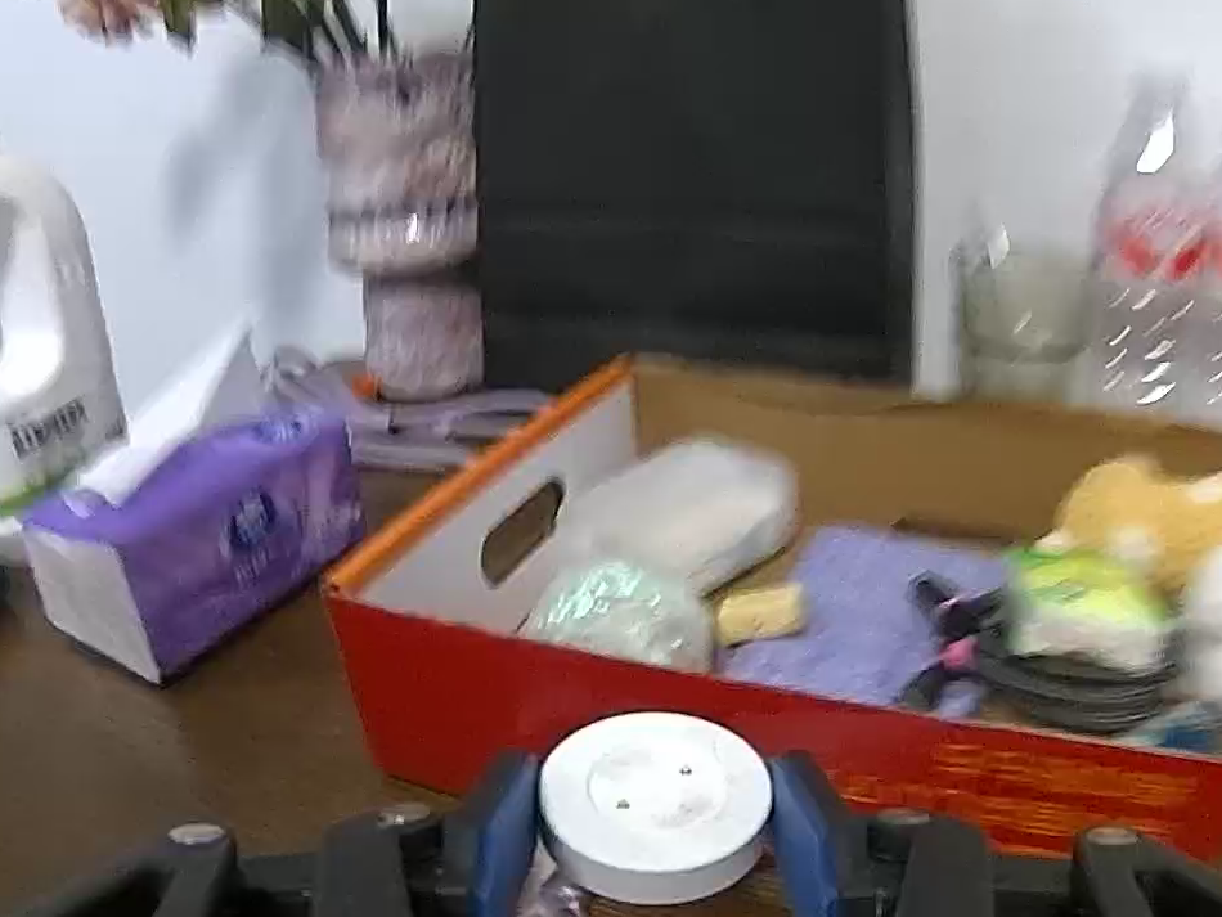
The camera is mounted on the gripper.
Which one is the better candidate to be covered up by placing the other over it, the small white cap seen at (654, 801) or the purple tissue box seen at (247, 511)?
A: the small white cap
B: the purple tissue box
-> A: the small white cap
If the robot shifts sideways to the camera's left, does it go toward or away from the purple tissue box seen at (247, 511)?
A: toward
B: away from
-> A: toward
